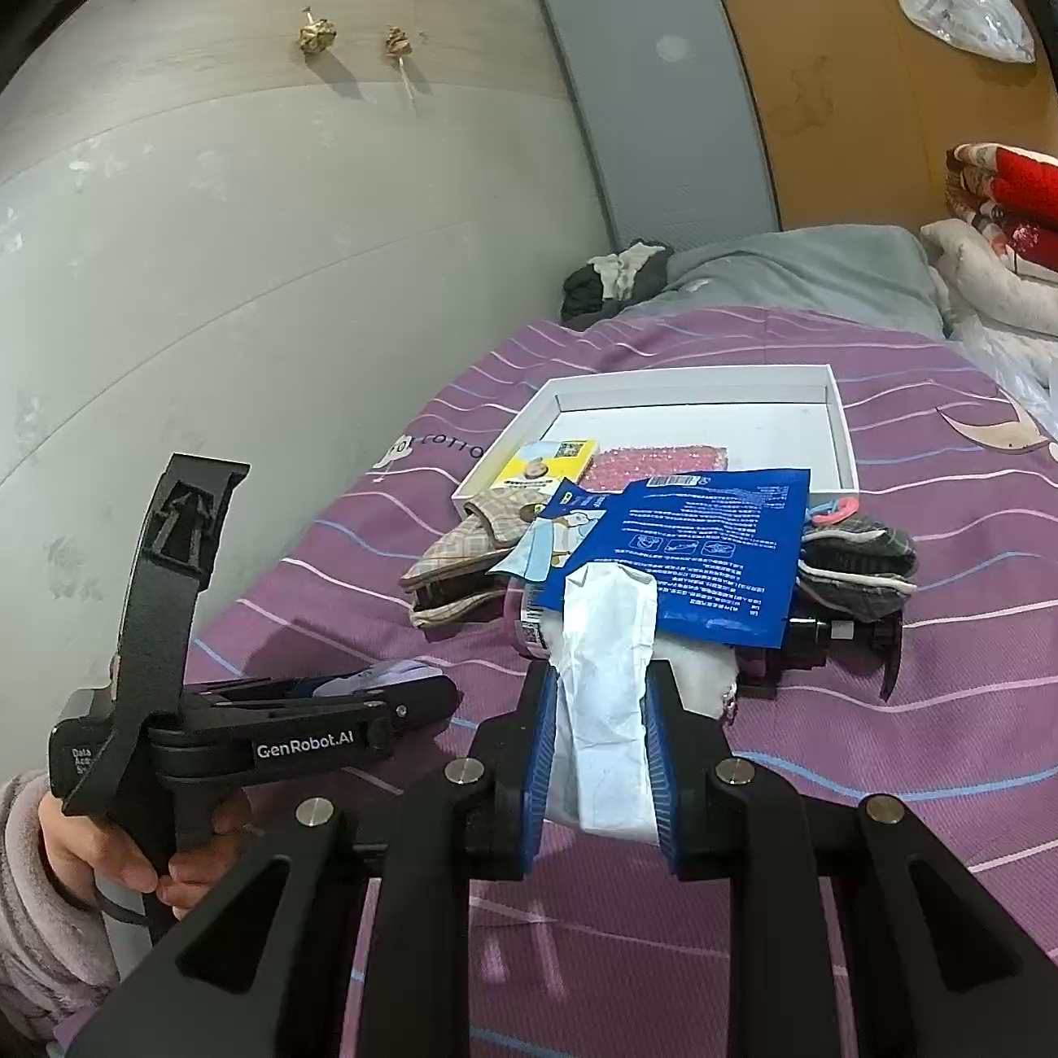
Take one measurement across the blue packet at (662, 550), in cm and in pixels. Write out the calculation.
Actual span ≈ 9.7 cm
Opposite edges: (578, 545), (798, 559)
Span in the image = √((798 − 578)² + (559 − 545)²) = 220 px
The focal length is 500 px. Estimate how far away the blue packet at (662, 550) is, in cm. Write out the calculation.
Depth = focal length × actual span / span in the image = 500 × 9.7 / 220 = 22.0 cm
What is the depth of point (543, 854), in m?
0.156
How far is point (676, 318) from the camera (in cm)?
53.5
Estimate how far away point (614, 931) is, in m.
0.129
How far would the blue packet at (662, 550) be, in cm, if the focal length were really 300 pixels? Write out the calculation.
Depth = focal length × actual span / span in the image = 300 × 9.7 / 220 = 13.2 cm
